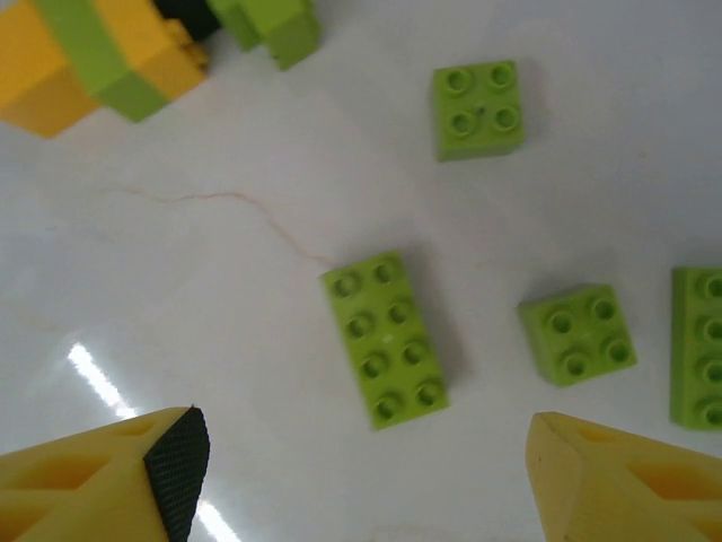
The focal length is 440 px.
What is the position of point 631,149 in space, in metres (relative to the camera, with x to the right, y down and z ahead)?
(0.111, -0.049, 0.178)

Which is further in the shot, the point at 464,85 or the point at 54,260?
the point at 54,260

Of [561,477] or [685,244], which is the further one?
[685,244]

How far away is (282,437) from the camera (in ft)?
0.62

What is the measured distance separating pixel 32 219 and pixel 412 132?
0.566 feet

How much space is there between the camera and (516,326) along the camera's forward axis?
0.594ft

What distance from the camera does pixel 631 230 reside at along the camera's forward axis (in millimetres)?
178

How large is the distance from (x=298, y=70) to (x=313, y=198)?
5.5 cm

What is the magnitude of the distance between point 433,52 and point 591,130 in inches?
2.85

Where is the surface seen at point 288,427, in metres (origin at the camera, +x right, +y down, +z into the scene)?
(-0.030, 0.066, 0.188)

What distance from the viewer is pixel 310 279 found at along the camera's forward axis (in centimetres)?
18.7

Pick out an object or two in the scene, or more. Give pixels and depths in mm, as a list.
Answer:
- lego bricks [384,339]: 166 mm

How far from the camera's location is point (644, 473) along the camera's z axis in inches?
2.73

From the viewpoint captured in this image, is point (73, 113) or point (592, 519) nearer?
point (592, 519)

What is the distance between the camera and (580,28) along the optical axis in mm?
180

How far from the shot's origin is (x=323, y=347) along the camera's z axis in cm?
18.7

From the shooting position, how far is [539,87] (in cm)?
18.1

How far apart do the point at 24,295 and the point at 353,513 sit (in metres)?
0.17
